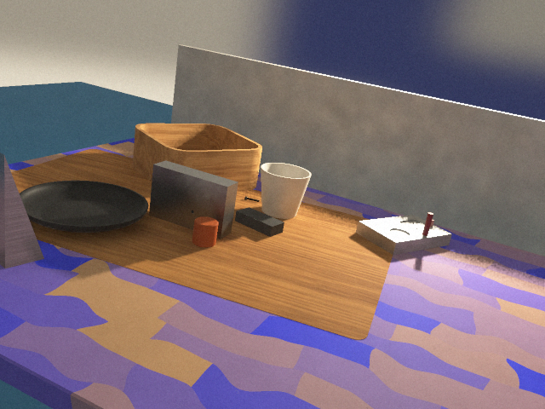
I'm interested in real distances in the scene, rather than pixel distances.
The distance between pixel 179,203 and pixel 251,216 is 4.8 inches.
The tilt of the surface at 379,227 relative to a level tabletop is 1 deg.
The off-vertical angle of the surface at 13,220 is 0 deg.
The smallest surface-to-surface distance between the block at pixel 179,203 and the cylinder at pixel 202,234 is 0.4 inches.
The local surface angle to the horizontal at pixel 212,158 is 90 deg.
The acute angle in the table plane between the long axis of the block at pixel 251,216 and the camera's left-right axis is 38 deg.
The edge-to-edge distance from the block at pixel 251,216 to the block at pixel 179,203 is 1.7 inches.
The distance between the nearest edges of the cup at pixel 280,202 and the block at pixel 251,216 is 1.4 inches.
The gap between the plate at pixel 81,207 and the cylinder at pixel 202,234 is 3.1 inches.
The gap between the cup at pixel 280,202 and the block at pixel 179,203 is 4.1 inches.
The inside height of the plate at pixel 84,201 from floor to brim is 0.9 inches.
